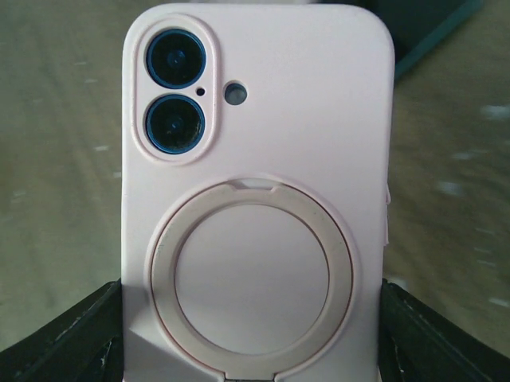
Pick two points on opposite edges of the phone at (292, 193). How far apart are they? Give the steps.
True size ~ 7.2 cm
Edge pixels: (122, 192), (385, 194)
Size in the image = sqrt((385 - 122)**2 + (194 - 192)**2) = 263 px
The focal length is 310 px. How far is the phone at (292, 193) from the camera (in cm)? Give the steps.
Depth = focal length * true size / size in the image = 310 * 7.2 / 263 = 8.5 cm
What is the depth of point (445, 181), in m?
0.158
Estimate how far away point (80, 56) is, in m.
0.287
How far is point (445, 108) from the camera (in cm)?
16.3
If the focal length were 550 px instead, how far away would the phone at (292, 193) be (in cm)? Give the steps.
Depth = focal length * true size / size in the image = 550 * 7.2 / 263 = 15.1 cm
